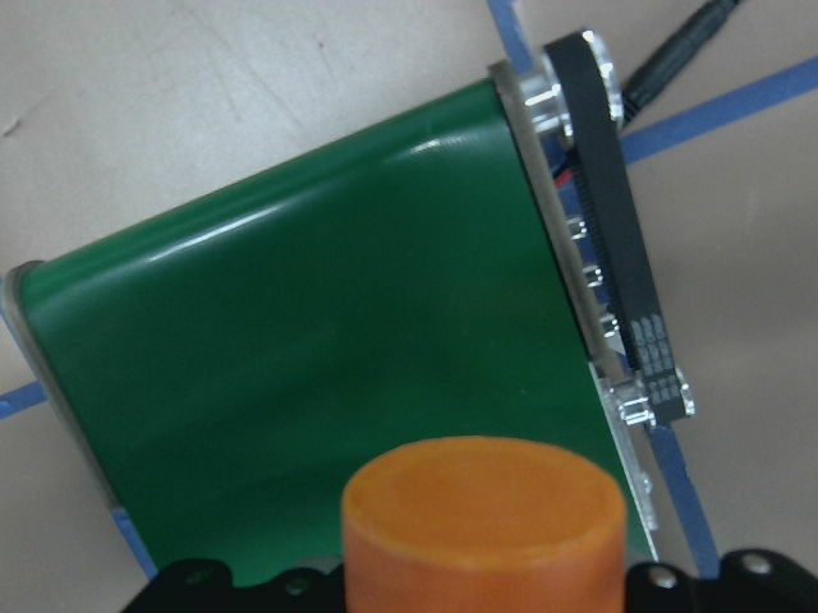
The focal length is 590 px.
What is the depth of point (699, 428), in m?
0.234
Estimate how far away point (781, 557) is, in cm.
10.7
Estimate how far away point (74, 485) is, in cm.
27.7
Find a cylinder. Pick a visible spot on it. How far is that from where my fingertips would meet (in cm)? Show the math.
Where the fingertips would meet: at (458, 521), depth ~ 16.0 cm
Cylinder: at (476, 524), depth ~ 11.1 cm
Forward = object depth - fingertip depth = 11.1 - 16.0 = -4.9 cm
Right of the fingertips ~ -0.1 cm
Down from the fingertips ~ -1.7 cm
Straight-line distance = sqrt(forward**2 + right**2 + down**2) = sqrt((-4.9)**2 + (-0.1)**2 + (-1.7)**2) = 5.2 cm
